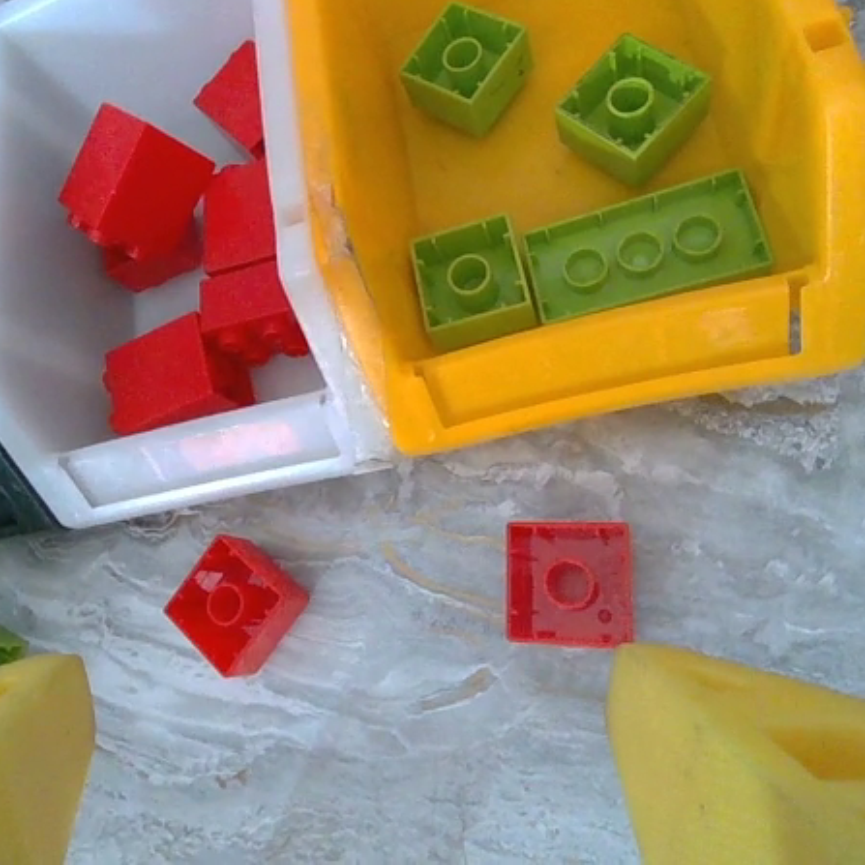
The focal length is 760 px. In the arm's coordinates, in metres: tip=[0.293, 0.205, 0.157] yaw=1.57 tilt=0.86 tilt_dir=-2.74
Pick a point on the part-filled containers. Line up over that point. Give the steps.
Part-filled containers: pixel (206, 461)
Spot straight below the gripper: (553, 668)
Offset right in the image ≈ -0.091 m
Offset up in the image ≈ 0.063 m
Image right, in the arm's axes = (cos(yaw), sin(yaw)) = (cos(1.57), sin(1.57)) = (0.001, 1.000)
Image up, in the arm's axes = (-sin(yaw), cos(yaw)) = (-1.000, 0.001)
Move = offset right * image right + offset up * image up = -0.091 * (0.001, 1.000) + 0.063 * (-1.000, 0.001) = (-0.063, -0.091) m
New position = tip + move = (0.293, 0.205) + (-0.063, -0.091) = (0.230, 0.114) m
Length of the move = sqrt((-0.063)^2 + (-0.091)^2) = 0.111 m
Lined up to begin with (within 0.02 m)? 0.111 >= 0.02, so no
